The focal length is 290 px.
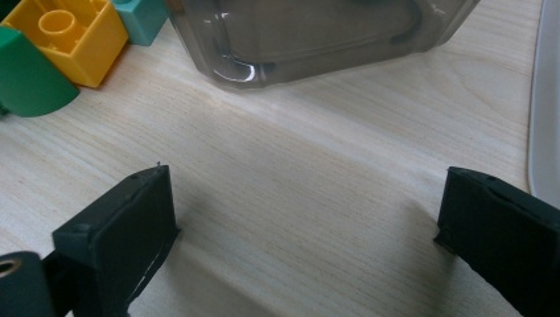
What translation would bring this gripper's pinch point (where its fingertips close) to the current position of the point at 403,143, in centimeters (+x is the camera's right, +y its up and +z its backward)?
(4.0, 1.2, 0.0)

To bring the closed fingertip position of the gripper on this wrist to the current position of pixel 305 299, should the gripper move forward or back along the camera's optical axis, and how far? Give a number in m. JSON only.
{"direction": "back", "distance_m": 0.025}

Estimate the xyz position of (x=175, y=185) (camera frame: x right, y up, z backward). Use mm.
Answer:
(-38, -10, -104)

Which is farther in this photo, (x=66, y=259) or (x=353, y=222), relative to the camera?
(x=353, y=222)

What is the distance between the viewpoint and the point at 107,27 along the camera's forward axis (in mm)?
117

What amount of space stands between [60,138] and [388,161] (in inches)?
5.08

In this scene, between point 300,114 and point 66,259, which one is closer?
point 66,259

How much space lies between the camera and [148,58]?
0.13 meters

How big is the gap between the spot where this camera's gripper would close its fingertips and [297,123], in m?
0.02

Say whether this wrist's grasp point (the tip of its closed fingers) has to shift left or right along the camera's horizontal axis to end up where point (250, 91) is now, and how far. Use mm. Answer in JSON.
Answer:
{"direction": "left", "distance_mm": 21}

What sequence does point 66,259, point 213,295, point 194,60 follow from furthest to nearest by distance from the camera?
point 194,60, point 213,295, point 66,259

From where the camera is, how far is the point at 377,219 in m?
0.10

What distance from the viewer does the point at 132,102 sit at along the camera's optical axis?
121mm

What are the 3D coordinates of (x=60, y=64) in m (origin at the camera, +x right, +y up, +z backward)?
(-0.084, 0.036, -0.109)

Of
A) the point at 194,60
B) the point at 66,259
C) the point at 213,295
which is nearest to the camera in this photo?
the point at 66,259

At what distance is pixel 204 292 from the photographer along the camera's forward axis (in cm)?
8.8

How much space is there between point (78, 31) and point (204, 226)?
0.299ft

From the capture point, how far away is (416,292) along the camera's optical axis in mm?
88

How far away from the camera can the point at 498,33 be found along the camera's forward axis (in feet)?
0.46

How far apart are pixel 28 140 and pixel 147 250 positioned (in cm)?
8.5

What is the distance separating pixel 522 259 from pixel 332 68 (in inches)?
3.79

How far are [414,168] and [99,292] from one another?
10.2 centimetres

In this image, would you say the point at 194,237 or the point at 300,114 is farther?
the point at 300,114

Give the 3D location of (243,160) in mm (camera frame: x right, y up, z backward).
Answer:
(-14, -1, -109)

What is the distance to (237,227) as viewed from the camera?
97 mm

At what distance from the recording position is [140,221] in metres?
0.07

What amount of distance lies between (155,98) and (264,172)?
0.06 metres
